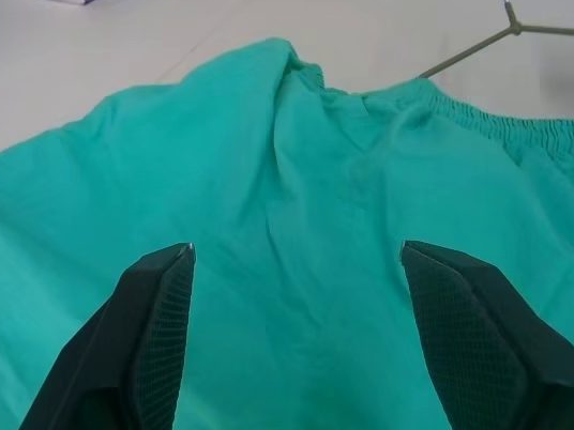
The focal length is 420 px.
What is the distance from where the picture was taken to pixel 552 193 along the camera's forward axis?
0.231 m

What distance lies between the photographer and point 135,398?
6.1cm

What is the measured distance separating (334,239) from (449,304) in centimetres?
12.4

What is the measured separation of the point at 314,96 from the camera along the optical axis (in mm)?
261

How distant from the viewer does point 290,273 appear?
19.6 cm

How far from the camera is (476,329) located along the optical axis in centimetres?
7.3

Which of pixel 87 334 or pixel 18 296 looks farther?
pixel 18 296

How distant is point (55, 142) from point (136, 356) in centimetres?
24.2

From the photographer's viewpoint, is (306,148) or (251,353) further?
(306,148)

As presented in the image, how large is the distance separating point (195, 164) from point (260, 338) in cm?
11.0

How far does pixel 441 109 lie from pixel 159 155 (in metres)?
0.177

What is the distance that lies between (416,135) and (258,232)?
108 millimetres

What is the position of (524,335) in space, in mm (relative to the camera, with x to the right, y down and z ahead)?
(36, 18, 65)

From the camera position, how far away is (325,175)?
0.231m

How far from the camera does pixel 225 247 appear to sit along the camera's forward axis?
0.207 metres

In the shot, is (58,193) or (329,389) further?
(58,193)

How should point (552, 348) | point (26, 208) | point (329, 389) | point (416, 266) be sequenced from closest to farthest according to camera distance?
1. point (552, 348)
2. point (416, 266)
3. point (329, 389)
4. point (26, 208)

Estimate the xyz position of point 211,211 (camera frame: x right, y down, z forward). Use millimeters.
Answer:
(-40, -2, 220)

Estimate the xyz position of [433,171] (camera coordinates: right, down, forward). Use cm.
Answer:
(7.4, -2.2, 22.0)

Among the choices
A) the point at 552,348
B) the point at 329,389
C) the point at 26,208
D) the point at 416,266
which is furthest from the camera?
the point at 26,208

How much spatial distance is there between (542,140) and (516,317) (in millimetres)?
238

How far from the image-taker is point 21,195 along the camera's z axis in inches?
8.99

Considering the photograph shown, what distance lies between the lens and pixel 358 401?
15.5 centimetres
